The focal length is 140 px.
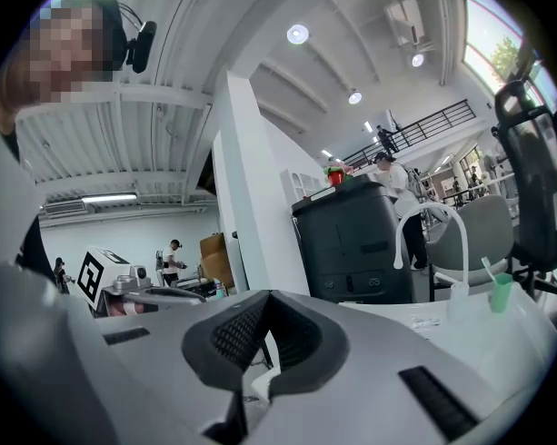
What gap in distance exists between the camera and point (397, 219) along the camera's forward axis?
53.1 centimetres

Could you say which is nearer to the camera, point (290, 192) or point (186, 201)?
point (290, 192)

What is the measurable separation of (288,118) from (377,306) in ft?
20.822

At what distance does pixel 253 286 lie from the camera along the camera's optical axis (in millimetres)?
678

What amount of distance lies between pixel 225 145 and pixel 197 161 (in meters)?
1.641

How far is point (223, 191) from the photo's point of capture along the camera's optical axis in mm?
1595

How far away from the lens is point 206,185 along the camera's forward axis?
289.8 centimetres

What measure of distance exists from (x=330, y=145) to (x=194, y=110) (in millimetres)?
5933

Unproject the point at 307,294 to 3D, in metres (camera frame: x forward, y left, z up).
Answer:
(0.698, -0.162, -0.397)

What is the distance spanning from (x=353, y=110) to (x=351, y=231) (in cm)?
643.5

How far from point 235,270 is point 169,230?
2984 mm

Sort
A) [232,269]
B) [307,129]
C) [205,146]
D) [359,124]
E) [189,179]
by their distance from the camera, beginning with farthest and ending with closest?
[307,129] → [359,124] → [189,179] → [205,146] → [232,269]

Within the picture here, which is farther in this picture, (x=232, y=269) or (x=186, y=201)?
(x=186, y=201)

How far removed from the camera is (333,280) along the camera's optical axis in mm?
670

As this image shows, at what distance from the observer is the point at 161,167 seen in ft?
6.757

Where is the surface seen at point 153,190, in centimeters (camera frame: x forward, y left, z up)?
(250.1, 297.9, 77.5)

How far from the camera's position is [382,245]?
518 mm

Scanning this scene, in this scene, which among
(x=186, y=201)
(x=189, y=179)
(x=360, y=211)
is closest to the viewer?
(x=360, y=211)

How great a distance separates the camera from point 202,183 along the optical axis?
2857 mm

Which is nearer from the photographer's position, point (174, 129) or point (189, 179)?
point (174, 129)

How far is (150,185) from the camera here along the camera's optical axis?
2327 mm

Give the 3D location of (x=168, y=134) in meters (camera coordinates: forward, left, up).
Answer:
(1.487, 1.634, 1.325)

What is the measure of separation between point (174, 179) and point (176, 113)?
4.826 ft
